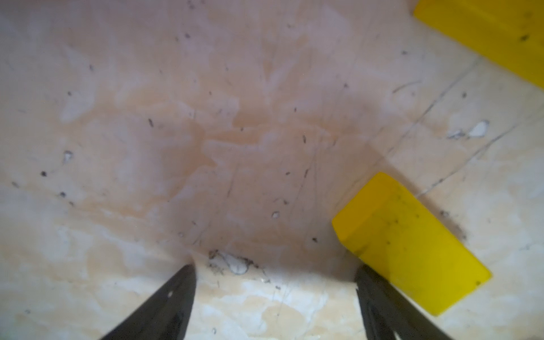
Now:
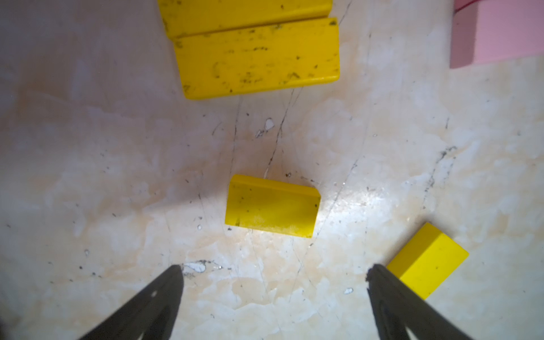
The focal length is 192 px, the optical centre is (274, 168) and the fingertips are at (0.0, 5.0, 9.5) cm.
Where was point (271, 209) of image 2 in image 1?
[419, 258]
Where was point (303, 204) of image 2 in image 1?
[464, 274]
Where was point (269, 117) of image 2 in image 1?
[486, 119]
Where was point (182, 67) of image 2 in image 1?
out of view
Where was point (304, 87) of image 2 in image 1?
out of view
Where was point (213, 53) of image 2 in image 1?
out of view
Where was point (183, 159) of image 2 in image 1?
[322, 103]
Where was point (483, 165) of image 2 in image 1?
out of view
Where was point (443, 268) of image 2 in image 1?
out of view
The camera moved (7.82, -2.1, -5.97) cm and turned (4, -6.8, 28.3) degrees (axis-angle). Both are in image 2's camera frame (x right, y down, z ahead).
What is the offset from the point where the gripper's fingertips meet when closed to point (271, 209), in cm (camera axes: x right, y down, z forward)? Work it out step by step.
Same point in image 1: (419, 258)
Lens distortion: small
With the camera's turn undone = (419, 258) rotated by (-4, 6.8, -28.3) degrees = (496, 188)
Disparity in x = 496 - 271 = 225 px
Pixels from centre = 496 - 274 = 222 px
Depth = (focal length · move right - pixels from centre · move ahead) / disparity = (192 · 7.82 - 222 · (-5.97)) / 225 = (1501.44 - (-1325.34)) / 225 = 2826.78 / 225 = 12.6 cm
Right of the camera ≈ -0.2 cm
Down from the camera ≈ 2.5 cm
From the fingertips = (right, down, depth) - fingertips = (-0.2, 2.5, 12.6) - (0.0, 5.0, 9.5) = (-0.2, -2.5, 3.1) cm
If I closed now, would that point be between the fingertips? no
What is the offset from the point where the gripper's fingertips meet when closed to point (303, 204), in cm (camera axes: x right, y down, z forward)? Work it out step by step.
Same point in image 1: (464, 274)
Lens distortion: small
With the camera's turn undone = (464, 274) rotated by (-4, 6.8, -28.3) degrees = (560, 180)
Disparity in x = 560 - 303 = 257 px
Pixels from centre = 560 - 274 = 286 px
Depth = (focal length · move right - pixels from centre · move ahead) / disparity = (192 · 7.82 - 286 · (-5.97)) / 257 = (1501.44 - (-1707.42)) / 257 = 3208.86 / 257 = 12.5 cm
Right of the camera = (x - centre x) · depth / focal length = (303 - 274) · 12.5 / 192 = 1.9 cm
Down from the camera = (y - centre y) · depth / focal length = (204 - 168) · 12.5 / 192 = 2.3 cm
From the fingertips = (right, down, depth) - fingertips = (1.9, 2.3, 12.5) - (0.0, 5.0, 9.5) = (1.9, -2.7, 3.0) cm
If I closed now, would that point be between the fingertips? no
